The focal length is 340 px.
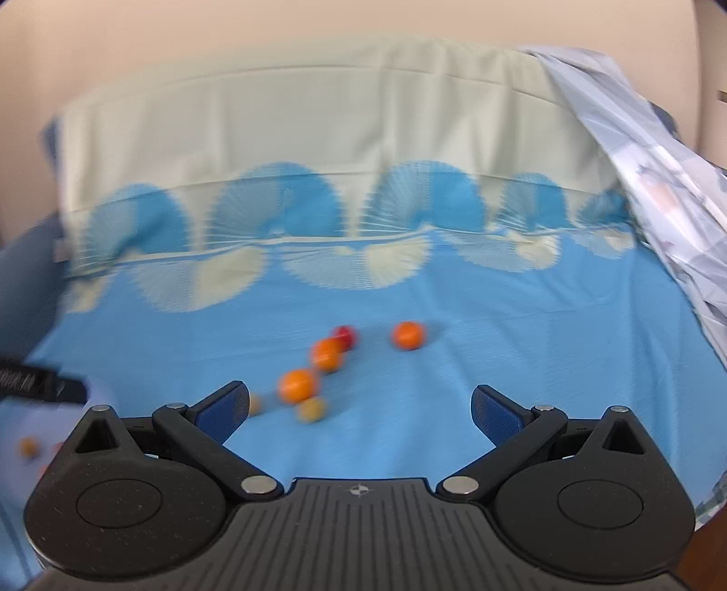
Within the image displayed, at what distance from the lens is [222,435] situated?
101mm

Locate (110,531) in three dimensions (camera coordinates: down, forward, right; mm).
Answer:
(38, 34, -41)

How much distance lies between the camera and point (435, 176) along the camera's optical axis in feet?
2.08

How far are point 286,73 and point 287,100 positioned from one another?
0.183 ft

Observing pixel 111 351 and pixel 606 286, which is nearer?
pixel 111 351

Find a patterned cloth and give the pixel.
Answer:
(661, 190)

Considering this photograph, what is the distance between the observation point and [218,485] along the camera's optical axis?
57 mm

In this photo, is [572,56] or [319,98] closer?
[319,98]

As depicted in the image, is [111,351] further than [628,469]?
Yes

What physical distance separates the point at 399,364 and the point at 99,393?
1.201 feet

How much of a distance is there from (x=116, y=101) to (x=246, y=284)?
479mm

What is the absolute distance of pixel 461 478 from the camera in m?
0.06

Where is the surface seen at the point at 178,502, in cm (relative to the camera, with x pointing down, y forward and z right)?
(3.6, 4.6, -3.3)

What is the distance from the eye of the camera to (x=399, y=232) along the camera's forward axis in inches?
25.35

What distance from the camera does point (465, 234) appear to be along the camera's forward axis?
2.091 feet

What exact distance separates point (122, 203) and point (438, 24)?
756 mm

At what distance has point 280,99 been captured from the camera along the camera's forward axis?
1.783 feet

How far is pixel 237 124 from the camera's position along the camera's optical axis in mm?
544
